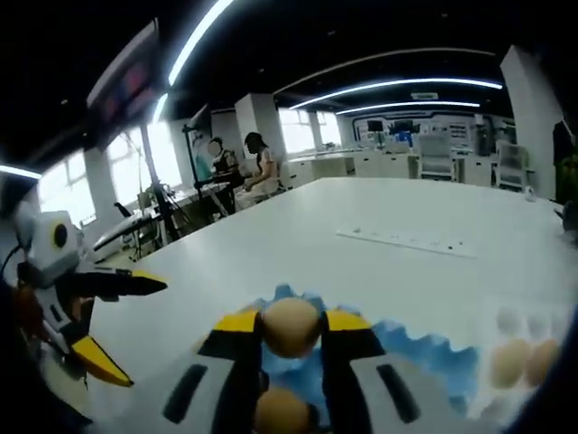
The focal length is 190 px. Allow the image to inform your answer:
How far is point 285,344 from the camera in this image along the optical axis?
92mm

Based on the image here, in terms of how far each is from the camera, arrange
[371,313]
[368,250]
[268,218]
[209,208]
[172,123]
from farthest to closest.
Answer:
[172,123] > [209,208] > [268,218] > [368,250] > [371,313]

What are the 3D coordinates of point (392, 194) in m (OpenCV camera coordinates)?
(0.336, -0.096, 0.565)

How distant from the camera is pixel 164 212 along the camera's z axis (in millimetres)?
663

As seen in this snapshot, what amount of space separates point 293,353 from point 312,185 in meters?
0.86

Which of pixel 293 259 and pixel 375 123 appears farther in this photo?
pixel 375 123

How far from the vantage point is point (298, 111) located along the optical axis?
5.35m

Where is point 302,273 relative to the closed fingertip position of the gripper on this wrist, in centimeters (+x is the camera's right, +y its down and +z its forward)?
(0.5, 2.4, 16.5)

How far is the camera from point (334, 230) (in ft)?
1.36

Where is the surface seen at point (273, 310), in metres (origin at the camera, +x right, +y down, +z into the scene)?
(-0.012, 0.056, 0.112)

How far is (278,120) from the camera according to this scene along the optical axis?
4135 mm

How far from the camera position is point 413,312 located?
0.555 feet

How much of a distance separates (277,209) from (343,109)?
658.2 cm

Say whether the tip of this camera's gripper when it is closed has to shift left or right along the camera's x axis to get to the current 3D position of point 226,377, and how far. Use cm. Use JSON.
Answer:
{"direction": "left", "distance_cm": 3.3}

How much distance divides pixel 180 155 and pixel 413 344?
4.83m

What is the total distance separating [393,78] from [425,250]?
4926 mm

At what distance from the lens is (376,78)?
3253 millimetres

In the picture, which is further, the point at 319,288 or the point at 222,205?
the point at 222,205

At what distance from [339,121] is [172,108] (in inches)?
202.71

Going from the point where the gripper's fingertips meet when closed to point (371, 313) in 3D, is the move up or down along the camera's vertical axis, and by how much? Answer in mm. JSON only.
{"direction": "down", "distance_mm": 49}

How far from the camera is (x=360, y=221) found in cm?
43.2

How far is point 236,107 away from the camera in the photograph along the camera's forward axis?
381.3 centimetres

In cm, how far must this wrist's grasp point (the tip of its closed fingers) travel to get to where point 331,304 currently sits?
10.9

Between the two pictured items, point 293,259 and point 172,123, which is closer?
point 293,259

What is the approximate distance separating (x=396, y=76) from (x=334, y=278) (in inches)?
197.83

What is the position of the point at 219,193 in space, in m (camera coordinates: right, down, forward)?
(-0.840, -0.358, 2.092)

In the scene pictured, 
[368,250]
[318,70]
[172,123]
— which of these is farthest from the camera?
[172,123]
